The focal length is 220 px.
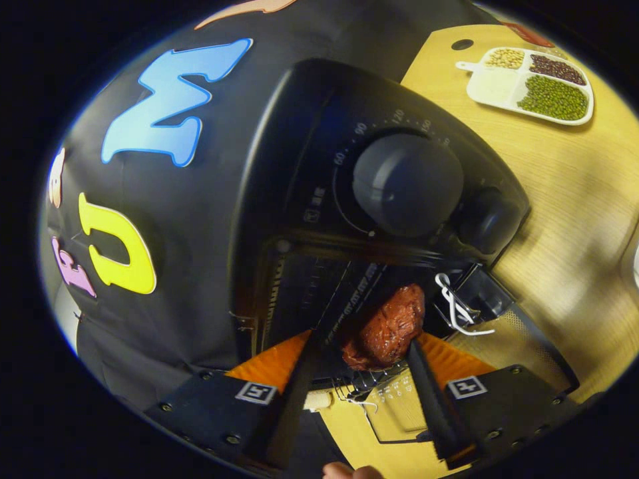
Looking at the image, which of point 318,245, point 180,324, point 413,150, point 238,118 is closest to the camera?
point 413,150

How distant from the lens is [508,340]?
0.305 ft

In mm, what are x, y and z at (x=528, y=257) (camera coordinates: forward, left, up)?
(107, -163, -15)

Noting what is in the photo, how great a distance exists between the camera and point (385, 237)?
78 millimetres

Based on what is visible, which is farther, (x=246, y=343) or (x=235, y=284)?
(x=246, y=343)

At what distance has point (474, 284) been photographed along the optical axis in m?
0.121

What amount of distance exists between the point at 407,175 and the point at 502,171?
7.8 centimetres

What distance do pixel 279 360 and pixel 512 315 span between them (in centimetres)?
15.8

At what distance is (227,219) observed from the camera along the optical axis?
41.6cm

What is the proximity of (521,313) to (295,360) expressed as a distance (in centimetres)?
14.2

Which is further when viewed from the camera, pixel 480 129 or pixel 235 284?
pixel 480 129

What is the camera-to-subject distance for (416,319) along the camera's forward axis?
10.7 centimetres

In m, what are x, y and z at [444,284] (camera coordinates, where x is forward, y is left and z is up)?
(0.117, -0.079, -0.033)

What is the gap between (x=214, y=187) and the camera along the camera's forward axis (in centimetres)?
37.7

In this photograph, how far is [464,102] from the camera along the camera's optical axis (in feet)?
0.535

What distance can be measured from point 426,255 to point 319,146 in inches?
3.01

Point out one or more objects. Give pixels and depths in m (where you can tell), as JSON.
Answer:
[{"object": "food", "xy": [386, 329], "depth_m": 0.117}, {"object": "wire rack", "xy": [366, 385]}, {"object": "electric oven", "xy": [326, 165], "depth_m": 0.057}, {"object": "white wire clip", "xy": [456, 303]}, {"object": "door", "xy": [512, 346], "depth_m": 0.088}]

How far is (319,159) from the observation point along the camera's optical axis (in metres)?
0.056
